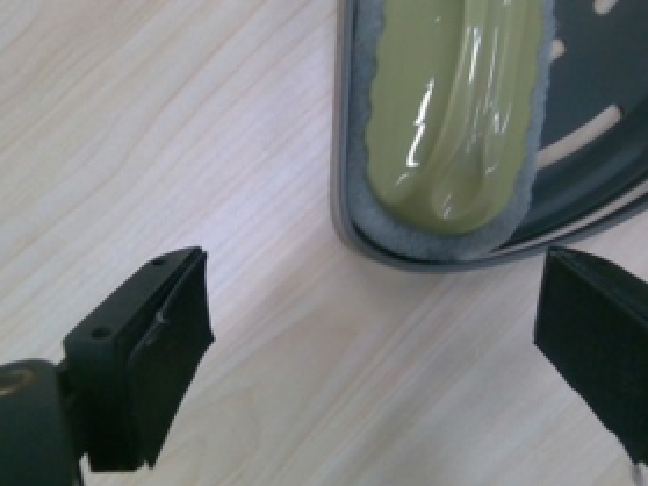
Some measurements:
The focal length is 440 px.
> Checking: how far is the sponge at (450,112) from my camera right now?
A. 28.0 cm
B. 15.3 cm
B
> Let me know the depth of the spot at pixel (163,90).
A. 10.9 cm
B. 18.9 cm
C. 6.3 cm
B
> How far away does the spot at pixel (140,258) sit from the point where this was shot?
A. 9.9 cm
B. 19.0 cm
B
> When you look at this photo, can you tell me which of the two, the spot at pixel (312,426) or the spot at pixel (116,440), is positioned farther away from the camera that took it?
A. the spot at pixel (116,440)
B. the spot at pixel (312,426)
B
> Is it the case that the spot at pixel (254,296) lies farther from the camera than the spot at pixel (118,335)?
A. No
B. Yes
B
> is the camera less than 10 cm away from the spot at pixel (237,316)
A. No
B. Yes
A
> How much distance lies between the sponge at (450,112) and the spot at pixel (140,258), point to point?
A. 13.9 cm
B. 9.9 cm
A
